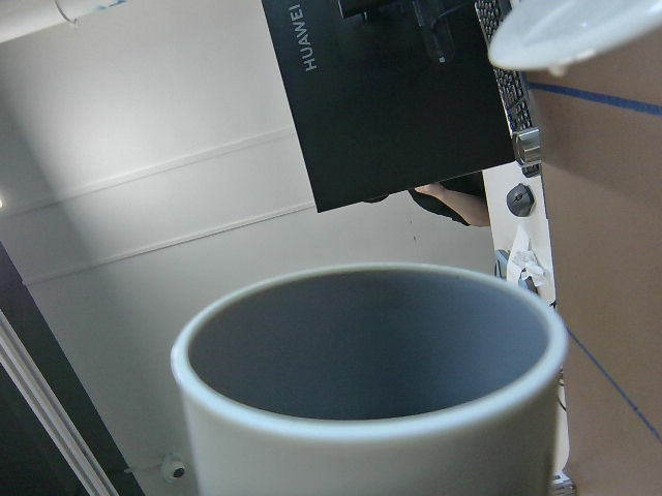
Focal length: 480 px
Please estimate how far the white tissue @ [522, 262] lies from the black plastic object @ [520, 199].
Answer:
Approx. 17.4 cm.
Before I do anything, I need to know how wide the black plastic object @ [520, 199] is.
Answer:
Approx. 7.0 cm.
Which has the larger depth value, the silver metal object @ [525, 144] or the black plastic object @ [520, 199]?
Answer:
The black plastic object.
